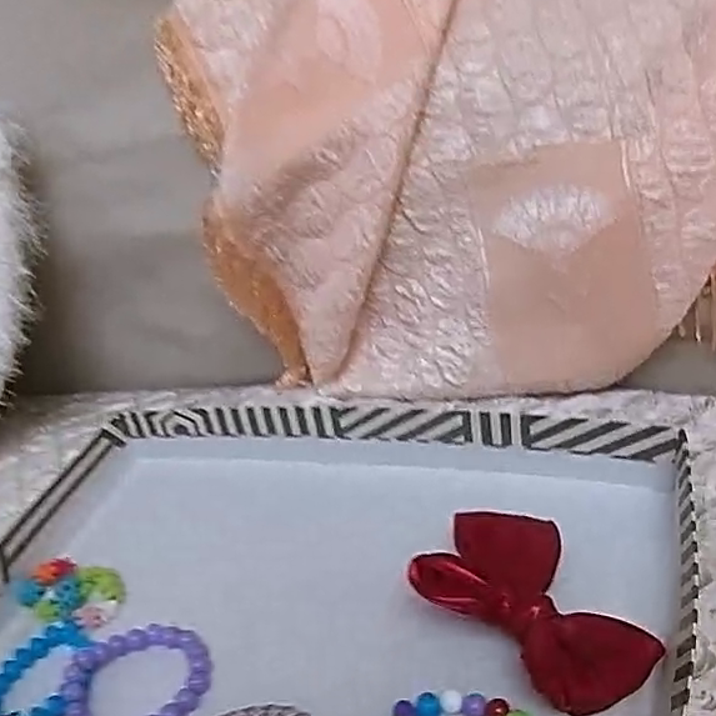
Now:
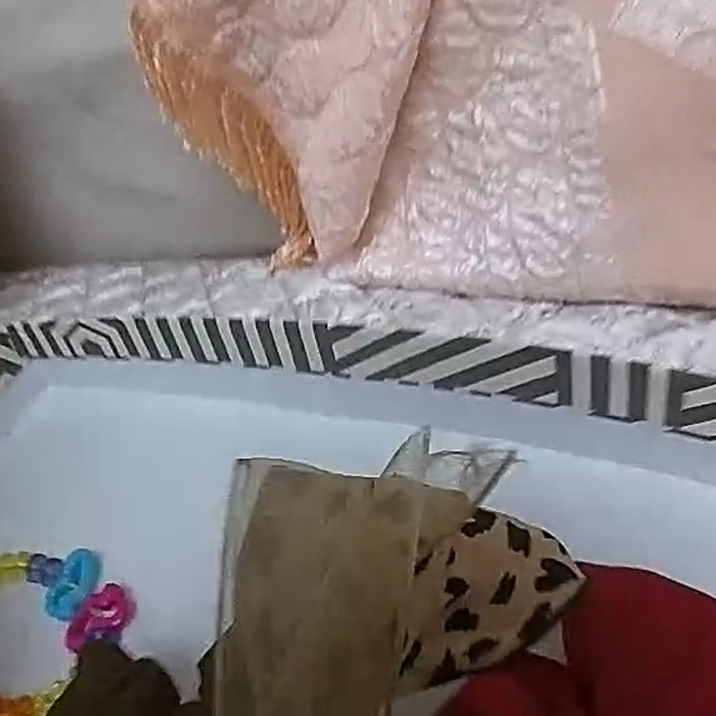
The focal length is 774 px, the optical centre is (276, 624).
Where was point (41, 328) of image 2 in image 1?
[145, 416]
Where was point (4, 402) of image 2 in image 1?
[112, 468]
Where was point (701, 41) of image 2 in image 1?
[541, 235]
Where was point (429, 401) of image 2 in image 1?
[394, 449]
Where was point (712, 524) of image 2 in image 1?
[552, 493]
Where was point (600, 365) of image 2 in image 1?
[485, 417]
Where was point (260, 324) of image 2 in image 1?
[297, 409]
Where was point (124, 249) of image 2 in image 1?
[160, 380]
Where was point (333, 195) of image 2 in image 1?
[325, 338]
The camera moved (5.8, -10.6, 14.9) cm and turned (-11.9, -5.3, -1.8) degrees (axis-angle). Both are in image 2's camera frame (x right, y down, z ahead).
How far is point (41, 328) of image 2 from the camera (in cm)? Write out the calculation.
Match in image 1: (145, 416)
Lens distortion: too large to triangulate
Depth by eye ≈ 27.6 cm
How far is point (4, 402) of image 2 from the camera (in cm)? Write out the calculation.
Match in image 1: (112, 468)
Lens distortion: too large to triangulate
Depth by eye ≈ 29.3 cm
